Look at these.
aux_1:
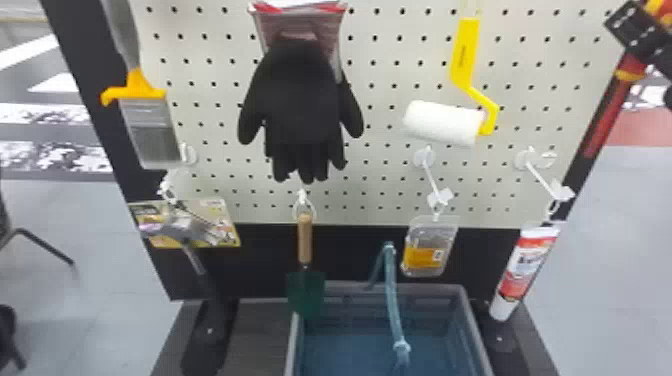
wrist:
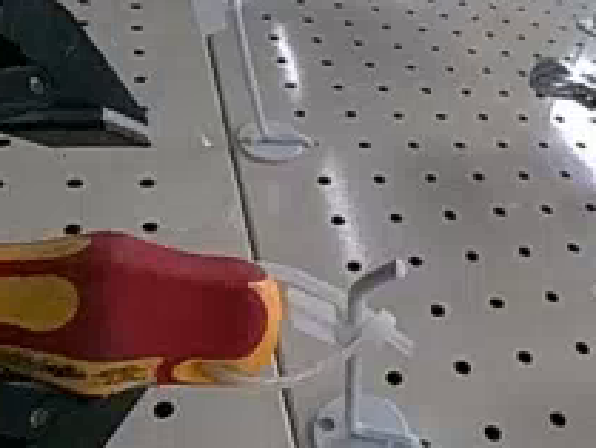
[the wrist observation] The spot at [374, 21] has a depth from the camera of 18.1 inches.
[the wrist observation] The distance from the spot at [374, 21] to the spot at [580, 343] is 11.7 inches.
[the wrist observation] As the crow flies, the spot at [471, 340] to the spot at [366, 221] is 3.1 inches.
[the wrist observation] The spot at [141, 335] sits 4.9 inches from the camera.
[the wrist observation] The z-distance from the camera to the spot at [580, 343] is 9.9 inches.
